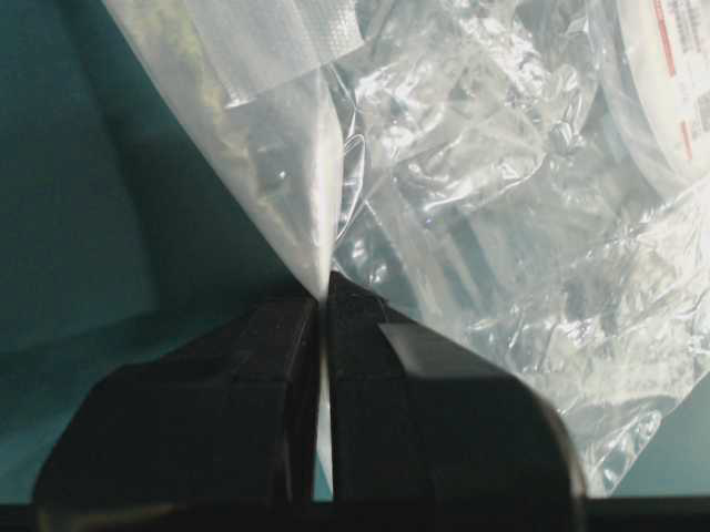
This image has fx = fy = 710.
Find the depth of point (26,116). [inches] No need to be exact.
4
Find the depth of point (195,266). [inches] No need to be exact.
5
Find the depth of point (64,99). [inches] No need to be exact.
4
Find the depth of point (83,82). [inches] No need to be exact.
4
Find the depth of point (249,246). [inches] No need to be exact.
6
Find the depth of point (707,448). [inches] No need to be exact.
10
